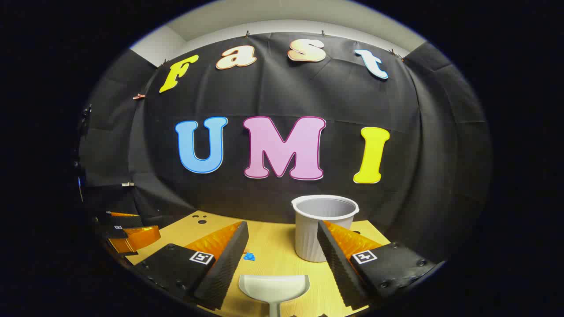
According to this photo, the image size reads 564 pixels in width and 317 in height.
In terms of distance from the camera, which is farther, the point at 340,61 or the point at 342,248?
the point at 340,61

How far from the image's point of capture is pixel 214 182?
65.7 centimetres

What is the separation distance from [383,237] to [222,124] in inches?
39.23

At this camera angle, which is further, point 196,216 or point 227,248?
point 196,216

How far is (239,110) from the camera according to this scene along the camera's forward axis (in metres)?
0.607

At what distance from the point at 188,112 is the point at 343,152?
83.6 cm

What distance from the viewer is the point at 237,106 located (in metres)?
0.606

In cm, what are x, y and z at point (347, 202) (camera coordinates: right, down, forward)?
(24.1, 17.1, 46.7)

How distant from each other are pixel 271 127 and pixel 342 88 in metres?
0.434

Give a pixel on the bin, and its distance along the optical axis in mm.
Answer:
[308,236], 369 mm

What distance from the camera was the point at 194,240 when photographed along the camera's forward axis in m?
0.446

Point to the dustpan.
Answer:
(273, 288)

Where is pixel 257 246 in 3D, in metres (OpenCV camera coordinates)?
(-0.105, 0.407, 0.489)

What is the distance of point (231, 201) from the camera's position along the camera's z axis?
67.7cm

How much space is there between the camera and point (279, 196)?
64.9 centimetres

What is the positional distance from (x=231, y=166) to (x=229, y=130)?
7.57 inches

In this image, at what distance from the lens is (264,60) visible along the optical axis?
0.576m

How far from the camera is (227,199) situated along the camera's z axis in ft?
2.218
